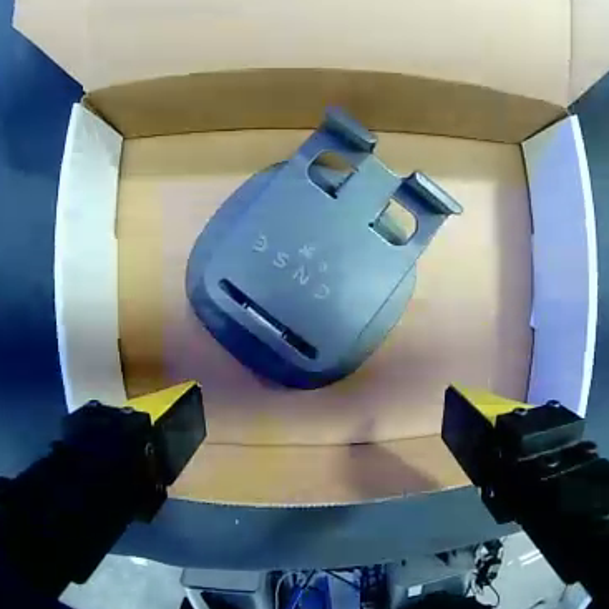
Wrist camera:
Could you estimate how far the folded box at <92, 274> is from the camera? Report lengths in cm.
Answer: 11.8 centimeters.
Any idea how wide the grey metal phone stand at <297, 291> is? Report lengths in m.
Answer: 0.077 meters.
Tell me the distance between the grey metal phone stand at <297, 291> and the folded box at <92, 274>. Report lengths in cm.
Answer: 8.4 centimeters.
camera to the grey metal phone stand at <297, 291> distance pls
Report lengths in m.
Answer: 0.112 meters.
